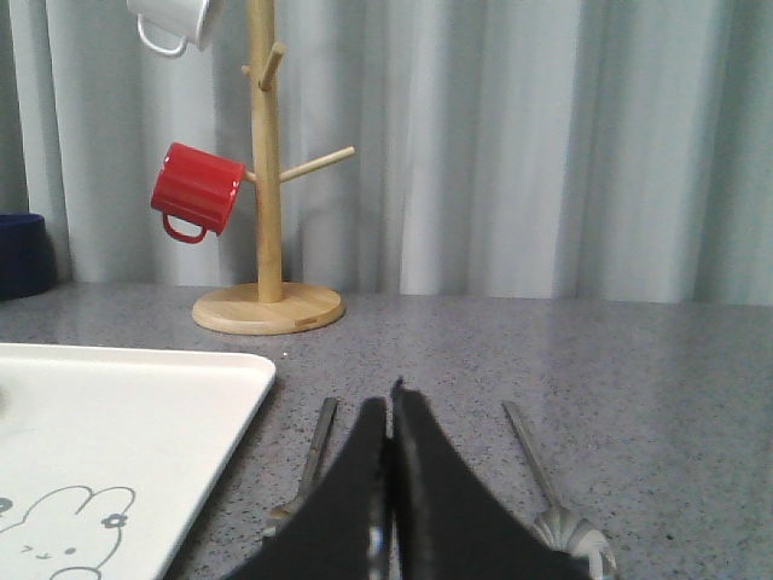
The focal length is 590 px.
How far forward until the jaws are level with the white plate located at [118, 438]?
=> 20.4 cm
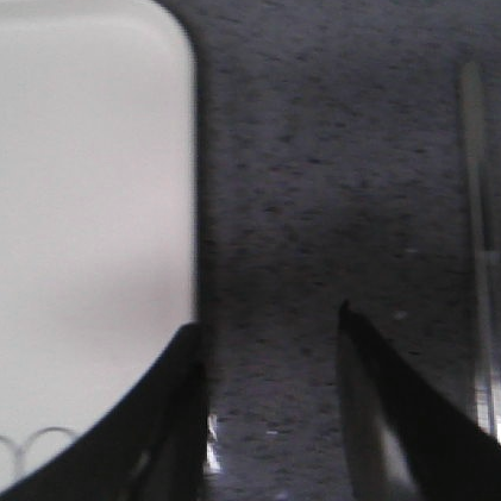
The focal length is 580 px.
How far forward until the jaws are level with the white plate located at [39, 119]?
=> 12.2 cm
